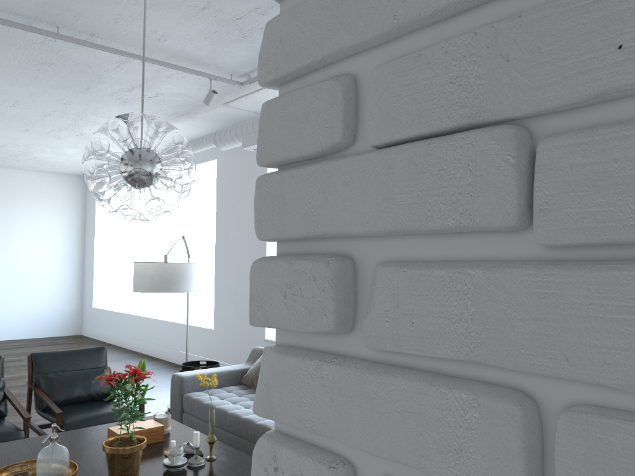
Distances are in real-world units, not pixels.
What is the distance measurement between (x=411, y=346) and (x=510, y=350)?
0.07 meters

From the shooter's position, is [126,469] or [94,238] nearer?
[126,469]

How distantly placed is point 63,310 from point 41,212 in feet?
6.49

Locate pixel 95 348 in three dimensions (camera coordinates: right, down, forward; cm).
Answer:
(-201, 100, 498)

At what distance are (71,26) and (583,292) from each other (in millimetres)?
4595

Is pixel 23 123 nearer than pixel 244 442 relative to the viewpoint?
No

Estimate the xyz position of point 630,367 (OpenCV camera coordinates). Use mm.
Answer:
(152, 63, 266)

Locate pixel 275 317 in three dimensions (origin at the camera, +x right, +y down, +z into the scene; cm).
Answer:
(-4, 7, 46)

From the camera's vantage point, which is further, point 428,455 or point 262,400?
point 262,400

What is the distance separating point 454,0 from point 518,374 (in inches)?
9.3

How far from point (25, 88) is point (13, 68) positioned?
2.04 ft

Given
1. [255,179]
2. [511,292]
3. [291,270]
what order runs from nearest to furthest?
[511,292]
[291,270]
[255,179]

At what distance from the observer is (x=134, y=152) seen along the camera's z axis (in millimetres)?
2575

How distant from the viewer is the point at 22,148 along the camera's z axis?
853 centimetres

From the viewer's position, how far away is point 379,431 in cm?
38

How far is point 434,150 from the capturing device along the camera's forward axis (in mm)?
354

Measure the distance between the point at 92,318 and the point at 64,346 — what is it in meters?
1.25

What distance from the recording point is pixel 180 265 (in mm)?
3700

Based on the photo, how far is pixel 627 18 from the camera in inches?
10.8

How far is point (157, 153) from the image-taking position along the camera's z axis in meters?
2.61

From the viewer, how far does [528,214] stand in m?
0.32

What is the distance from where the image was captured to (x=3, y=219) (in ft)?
33.8

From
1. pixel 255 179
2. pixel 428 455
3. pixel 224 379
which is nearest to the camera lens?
pixel 428 455
